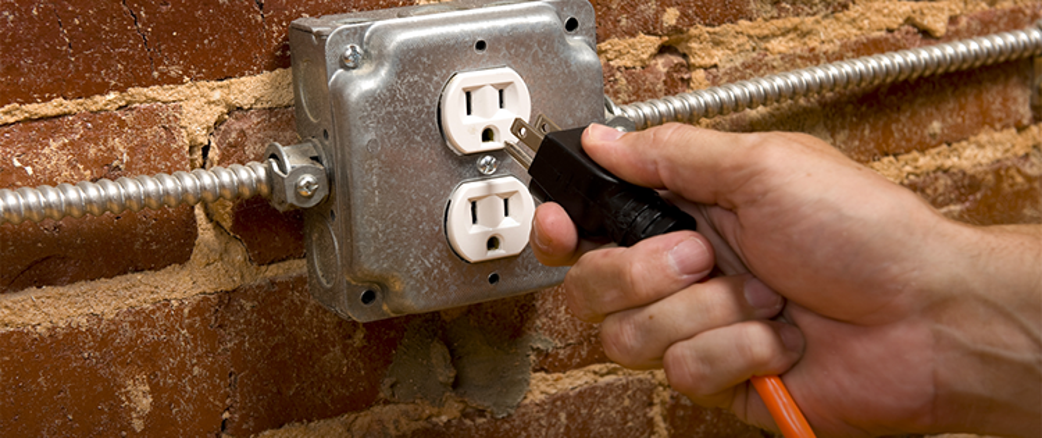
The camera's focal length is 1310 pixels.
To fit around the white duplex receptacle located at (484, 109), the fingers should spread 35 millimeters.
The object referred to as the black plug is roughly 73 millimeters long.
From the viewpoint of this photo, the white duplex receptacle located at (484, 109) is 478 millimeters away.
